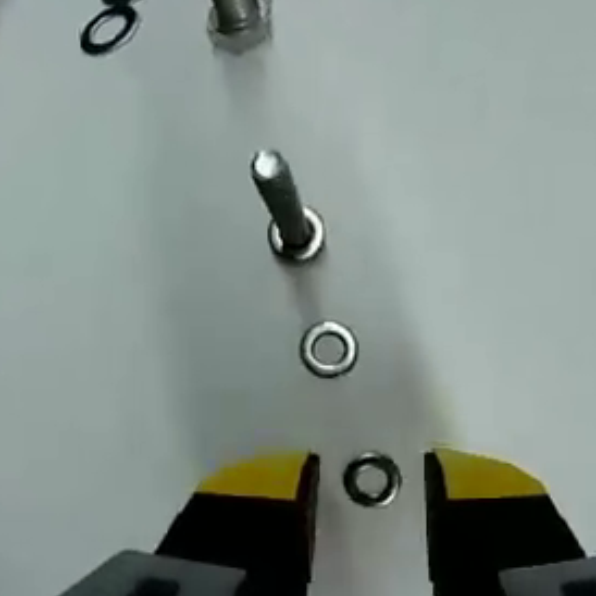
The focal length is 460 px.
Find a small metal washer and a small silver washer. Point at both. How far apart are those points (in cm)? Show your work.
Small metal washer: at (370, 460), depth: about 14.2 cm
Small silver washer: at (327, 368), depth: about 15.1 cm
Gap across the image: about 3.4 cm
Depth gap = 15.1 - 14.2 = 0.9 cm
Distance = sqrt(gap across the image^2 + depth gap^2) = sqrt(3.4^2 + 0.9^2) = 3.5 cm
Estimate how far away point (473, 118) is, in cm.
17.7
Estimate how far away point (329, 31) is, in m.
0.192
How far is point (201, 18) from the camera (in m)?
0.198
